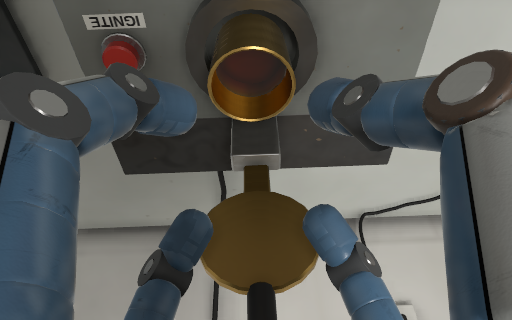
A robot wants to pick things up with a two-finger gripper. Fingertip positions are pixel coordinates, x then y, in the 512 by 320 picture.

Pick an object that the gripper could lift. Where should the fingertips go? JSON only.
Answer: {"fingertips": [[198, 54], [302, 51]]}

